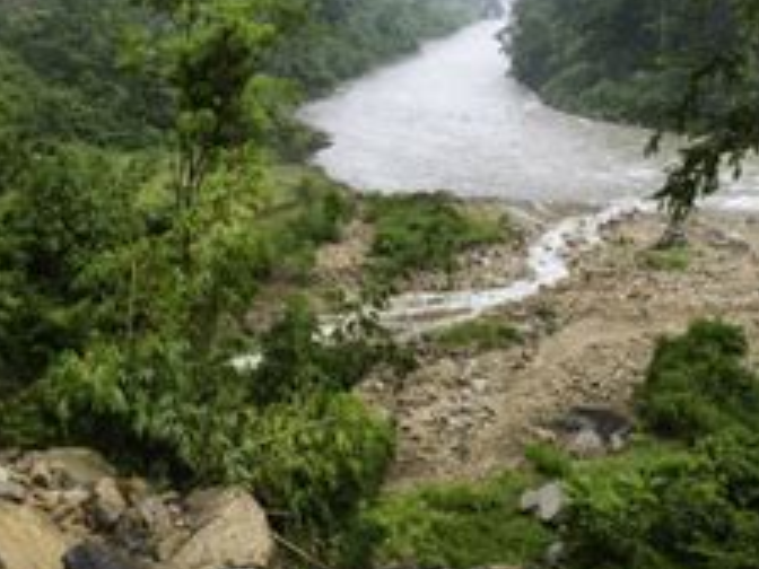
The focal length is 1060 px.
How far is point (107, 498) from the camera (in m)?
6.70
